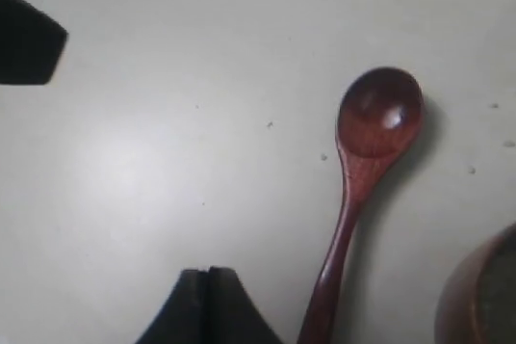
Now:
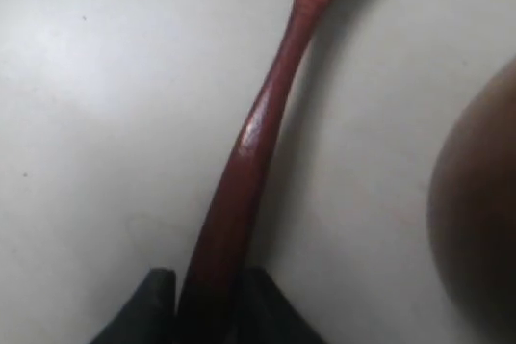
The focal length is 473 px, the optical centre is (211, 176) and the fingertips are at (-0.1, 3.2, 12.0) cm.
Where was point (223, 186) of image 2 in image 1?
[310, 311]
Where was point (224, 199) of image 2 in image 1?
[311, 320]
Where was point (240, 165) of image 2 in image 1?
[319, 298]
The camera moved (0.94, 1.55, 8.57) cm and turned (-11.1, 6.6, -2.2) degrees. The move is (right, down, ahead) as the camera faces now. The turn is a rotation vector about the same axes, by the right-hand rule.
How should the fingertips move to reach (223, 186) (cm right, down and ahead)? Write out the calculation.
Match in image 1: (310, 311)
Lens distortion: small
Corrected for the turn = (310, 311) rotated by (11.1, -6.6, 2.2) degrees = (248, 217)
Shift in y = 217 - 186 = 31 px
Pixels from centre = 217 - 176 = 41 px
Depth = (focal length * move down - pixels from centre * move ahead) / shift = (473 * 1.55 - 41 * 8.57) / 31 = (733.15 - 351.37) / 31 = 381.78 / 31 = 12.3 cm
Right of the camera = (x - centre x) * depth / focal length = (223 - 211) * 12.3 / 473 = 0.3 cm
Down from the camera = (y - centre y) * depth / focal length = (186 - 176) * 12.3 / 473 = 0.3 cm
From the fingertips = (right, down, depth) - fingertips = (0.3, 0.3, 12.3) - (-0.1, 3.2, 12.0) = (0.4, -2.9, 0.3) cm
Between the fingers? no
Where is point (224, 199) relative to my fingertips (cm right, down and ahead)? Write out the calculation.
Match in image 1: (311, 320)
Lens distortion: small
Corrected for the turn = (311, 320) rotated by (11.1, -6.6, 2.2) degrees = (249, 225)
Shift in y = 225 - 199 = 26 px
Pixels from centre = 225 - 176 = 49 px
Depth = (focal length * move down - pixels from centre * move ahead) / shift = (473 * 1.55 - 49 * 8.57) / 26 = (733.15 - 419.93) / 26 = 313.22 / 26 = 12.0 cm
Right of the camera = (x - centre x) * depth / focal length = (224 - 211) * 12.0 / 473 = 0.3 cm
Down from the camera = (y - centre y) * depth / focal length = (199 - 176) * 12.0 / 473 = 0.6 cm
From the fingertips = (right, down, depth) - fingertips = (0.3, 0.6, 12.0) - (-0.1, 3.2, 12.0) = (0.4, -2.6, 0.0) cm
Between the fingers? no
